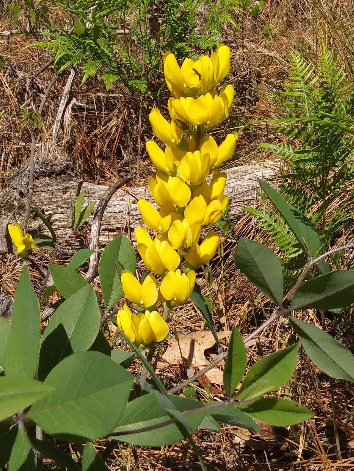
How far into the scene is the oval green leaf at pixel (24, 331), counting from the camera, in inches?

14.0

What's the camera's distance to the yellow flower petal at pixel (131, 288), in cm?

38.5

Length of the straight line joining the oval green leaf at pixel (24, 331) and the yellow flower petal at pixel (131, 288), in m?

0.081

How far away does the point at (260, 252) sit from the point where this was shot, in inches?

16.2

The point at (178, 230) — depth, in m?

0.378

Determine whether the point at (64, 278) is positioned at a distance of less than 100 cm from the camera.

Yes.

